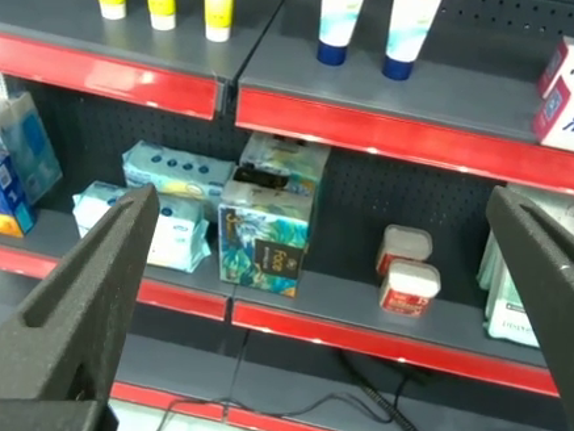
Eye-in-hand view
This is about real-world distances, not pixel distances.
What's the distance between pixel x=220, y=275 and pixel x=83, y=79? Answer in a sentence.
The Euclidean distance from pixel x=220, y=275 to pixel x=83, y=79 measures 39.7 cm.
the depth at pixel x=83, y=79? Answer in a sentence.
Pixel x=83, y=79 appears at a camera distance of 46.0 cm.
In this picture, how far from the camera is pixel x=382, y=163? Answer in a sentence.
Pixel x=382, y=163 has a depth from the camera of 84.0 cm.
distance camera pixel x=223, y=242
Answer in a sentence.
By my estimate, pixel x=223, y=242 is 66.3 cm from the camera.
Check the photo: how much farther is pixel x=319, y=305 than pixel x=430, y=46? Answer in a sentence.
Behind pixel x=430, y=46, at a greater camera distance, sits pixel x=319, y=305, by 16.9 cm.
